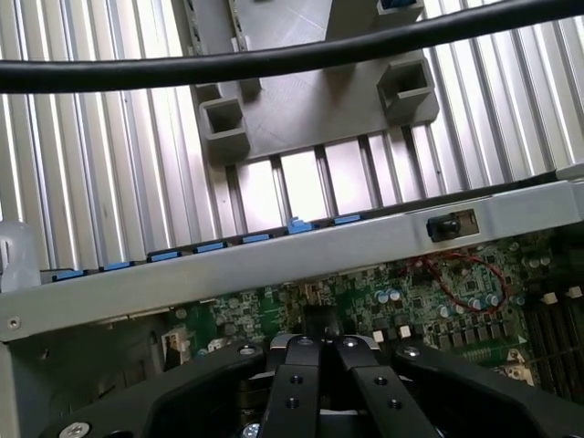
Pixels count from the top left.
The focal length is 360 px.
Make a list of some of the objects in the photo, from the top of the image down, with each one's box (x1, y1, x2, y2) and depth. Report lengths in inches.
1. gray plastic bracket: [377, 57, 434, 124], 11.6 in
2. gray plastic bracket: [200, 98, 250, 166], 10.6 in
3. blue plastic clip: [287, 216, 315, 235], 6.5 in
4. green circuit board: [169, 232, 555, 367], 10.8 in
5. red wire: [406, 253, 509, 314], 11.0 in

